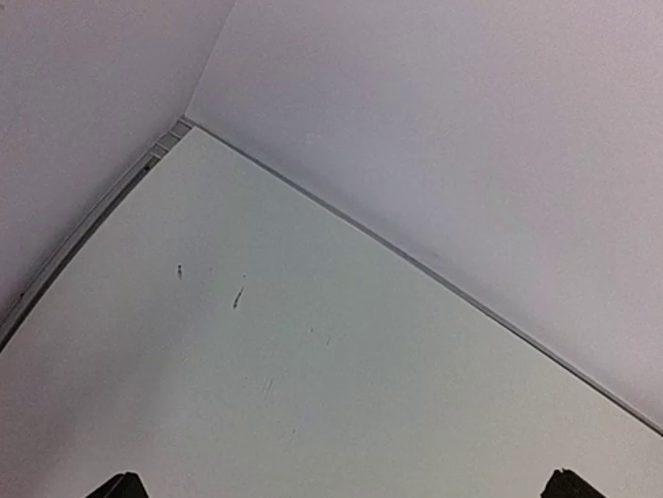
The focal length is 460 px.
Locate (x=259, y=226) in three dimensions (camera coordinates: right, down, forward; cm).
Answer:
(-8.1, -2.5, 52.0)

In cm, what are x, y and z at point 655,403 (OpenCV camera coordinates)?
(66.3, 31.0, 75.1)

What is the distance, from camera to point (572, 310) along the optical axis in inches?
24.94

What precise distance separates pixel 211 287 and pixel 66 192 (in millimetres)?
169

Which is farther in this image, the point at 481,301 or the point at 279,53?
the point at 481,301

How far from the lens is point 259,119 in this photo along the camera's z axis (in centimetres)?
55.3

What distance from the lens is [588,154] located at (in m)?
0.464

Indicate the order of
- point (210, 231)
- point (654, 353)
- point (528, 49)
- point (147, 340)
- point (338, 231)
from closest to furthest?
1. point (147, 340)
2. point (528, 49)
3. point (210, 231)
4. point (338, 231)
5. point (654, 353)

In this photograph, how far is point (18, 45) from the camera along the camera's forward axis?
0.572 feet

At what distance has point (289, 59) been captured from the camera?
487mm

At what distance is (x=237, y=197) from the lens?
52.6 centimetres

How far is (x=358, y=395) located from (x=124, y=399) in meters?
0.231

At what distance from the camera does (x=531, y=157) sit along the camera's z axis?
48.9 cm

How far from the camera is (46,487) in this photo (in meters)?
0.265

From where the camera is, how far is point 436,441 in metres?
0.470

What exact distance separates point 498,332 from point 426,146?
0.975 ft

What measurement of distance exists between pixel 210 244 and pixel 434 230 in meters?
0.294

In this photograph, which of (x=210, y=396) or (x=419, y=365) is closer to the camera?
(x=210, y=396)

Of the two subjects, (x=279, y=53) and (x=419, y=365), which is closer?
(x=279, y=53)

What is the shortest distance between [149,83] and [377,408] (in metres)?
0.390

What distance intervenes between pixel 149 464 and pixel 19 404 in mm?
113

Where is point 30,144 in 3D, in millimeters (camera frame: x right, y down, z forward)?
(-188, -67, 245)

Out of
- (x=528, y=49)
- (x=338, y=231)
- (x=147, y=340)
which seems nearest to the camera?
(x=147, y=340)
